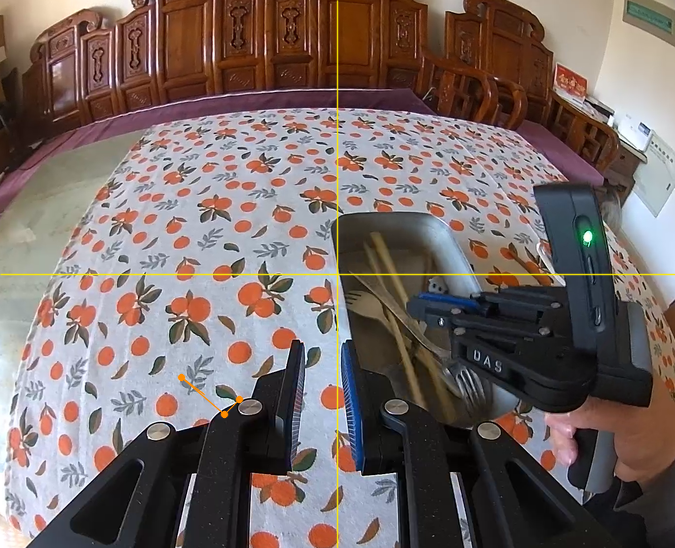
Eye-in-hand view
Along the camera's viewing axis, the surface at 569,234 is 3.9 in out.
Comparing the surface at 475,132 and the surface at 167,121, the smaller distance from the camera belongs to the surface at 475,132.
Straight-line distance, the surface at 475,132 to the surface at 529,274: 18.5 in.
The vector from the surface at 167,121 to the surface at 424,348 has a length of 43.1 in.
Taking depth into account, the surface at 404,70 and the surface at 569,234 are 53.2 in apart.
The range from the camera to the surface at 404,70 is 43.1 in.
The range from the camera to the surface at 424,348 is 9.9 in.
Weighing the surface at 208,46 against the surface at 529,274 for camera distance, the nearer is the surface at 529,274.
